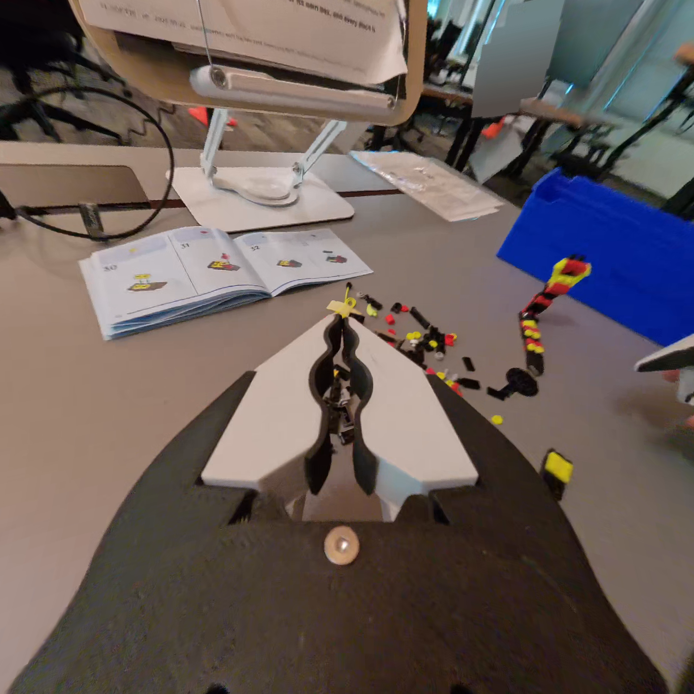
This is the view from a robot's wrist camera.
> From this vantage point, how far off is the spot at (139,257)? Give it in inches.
About 10.3 in.
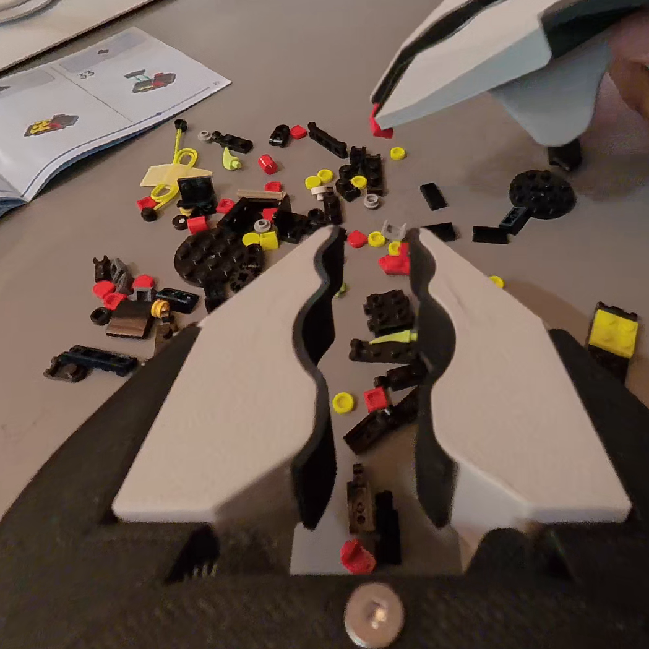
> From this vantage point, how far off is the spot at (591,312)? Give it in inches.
About 8.0 in.
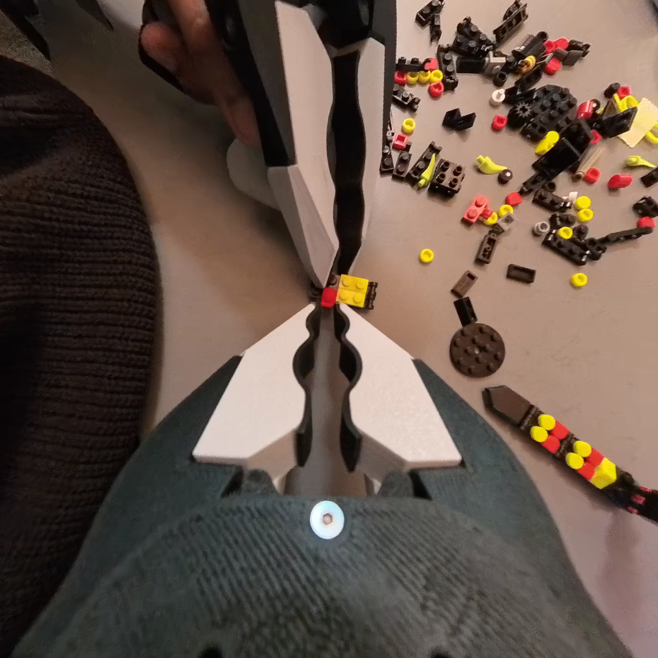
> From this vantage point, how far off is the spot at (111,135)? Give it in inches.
About 6.3 in.
